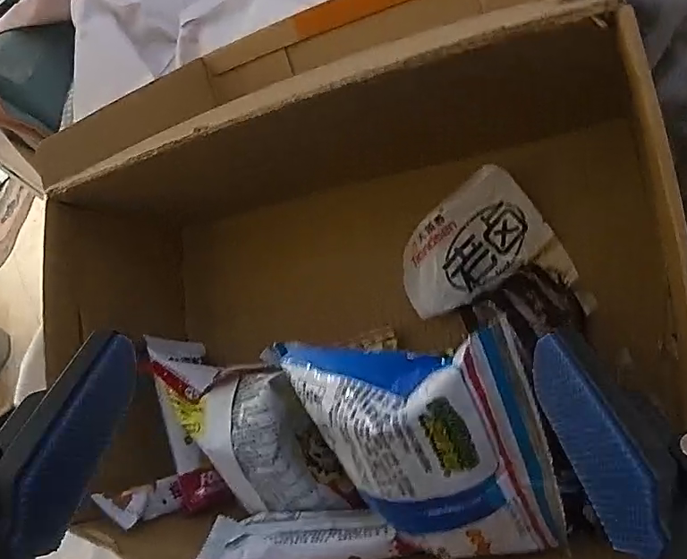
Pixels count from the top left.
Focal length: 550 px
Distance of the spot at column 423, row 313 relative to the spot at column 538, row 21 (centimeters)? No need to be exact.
14 cm
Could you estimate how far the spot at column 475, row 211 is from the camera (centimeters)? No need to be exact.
24 cm
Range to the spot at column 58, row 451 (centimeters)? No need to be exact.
8 cm
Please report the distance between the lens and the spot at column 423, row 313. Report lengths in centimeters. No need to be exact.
25 cm
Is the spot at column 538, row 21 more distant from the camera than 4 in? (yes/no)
yes
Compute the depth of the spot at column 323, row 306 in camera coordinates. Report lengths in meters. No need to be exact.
0.29 m
